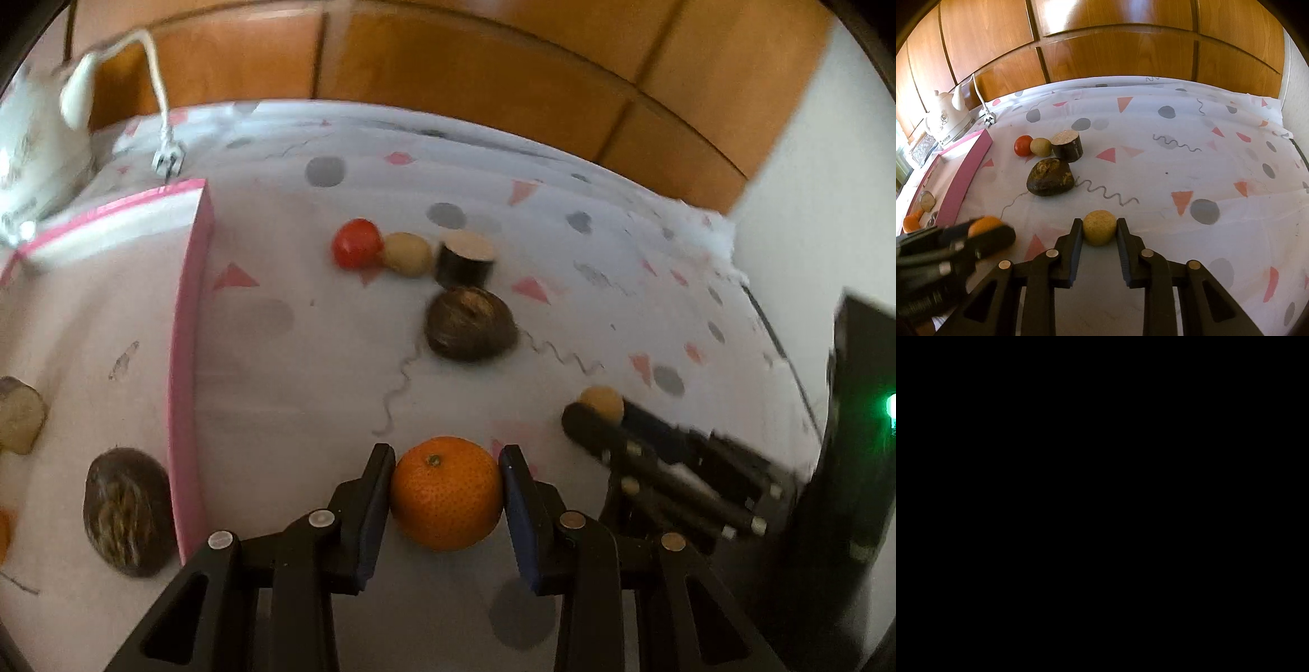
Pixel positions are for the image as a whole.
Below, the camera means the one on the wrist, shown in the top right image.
**Which is the more distant of the tan round fruit at pixel (1100, 231) and the spot at pixel (1026, 277)?
A) the spot at pixel (1026, 277) B) the tan round fruit at pixel (1100, 231)**
B

**The patterned cloth at pixel (1193, 168) is how far from the tan round fruit at pixel (1100, 231)?
A) 20 cm B) 8 cm C) 12 cm**
C

**I need to know: is the spot at pixel (1104, 213) nearer the camera than the spot at pixel (1084, 156) is?
A) Yes B) No**
A

**What depth would a depth sensor at the camera report for the patterned cloth at pixel (1193, 168)?
A) 15 cm B) 10 cm**
A

**how much further back is the spot at pixel (1060, 113) compared to the spot at pixel (1024, 139)
A) 6 cm B) 12 cm**
A

**the depth at the spot at pixel (1081, 276)?
A) 5 cm B) 3 cm C) 10 cm D) 2 cm**
C

